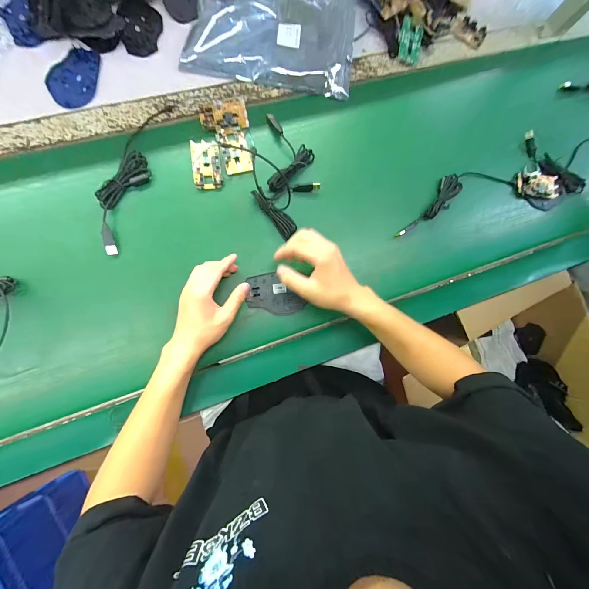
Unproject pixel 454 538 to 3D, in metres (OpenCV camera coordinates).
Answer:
(0.107, 0.164, 0.187)

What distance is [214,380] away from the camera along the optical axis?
0.452m

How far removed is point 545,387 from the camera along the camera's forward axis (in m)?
0.815

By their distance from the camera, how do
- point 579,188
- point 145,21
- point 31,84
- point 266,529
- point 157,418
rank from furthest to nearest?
1. point 579,188
2. point 145,21
3. point 31,84
4. point 157,418
5. point 266,529

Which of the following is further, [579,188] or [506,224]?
[579,188]

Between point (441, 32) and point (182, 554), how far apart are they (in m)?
0.940

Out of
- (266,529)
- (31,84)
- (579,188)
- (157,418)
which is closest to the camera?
(266,529)

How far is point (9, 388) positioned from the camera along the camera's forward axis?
1.320 feet

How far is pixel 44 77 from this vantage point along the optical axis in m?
0.456

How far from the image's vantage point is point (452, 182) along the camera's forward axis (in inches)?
21.14

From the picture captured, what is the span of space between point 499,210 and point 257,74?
55.0cm

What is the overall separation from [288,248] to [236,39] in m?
0.419

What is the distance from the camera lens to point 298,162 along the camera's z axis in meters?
0.472

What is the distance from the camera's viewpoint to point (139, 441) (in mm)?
347

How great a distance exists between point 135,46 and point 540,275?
3.130 ft

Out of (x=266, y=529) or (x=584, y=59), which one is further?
(x=584, y=59)

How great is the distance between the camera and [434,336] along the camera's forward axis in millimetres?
392

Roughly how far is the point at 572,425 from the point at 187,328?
1.084 m

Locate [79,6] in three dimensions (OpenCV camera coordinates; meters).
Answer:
(-0.363, -0.488, 0.471)

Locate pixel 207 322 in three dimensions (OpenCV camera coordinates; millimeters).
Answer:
(-122, 39, 389)

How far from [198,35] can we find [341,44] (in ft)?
0.857

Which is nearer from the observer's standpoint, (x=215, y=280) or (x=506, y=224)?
(x=215, y=280)

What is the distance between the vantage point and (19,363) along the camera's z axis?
400 millimetres
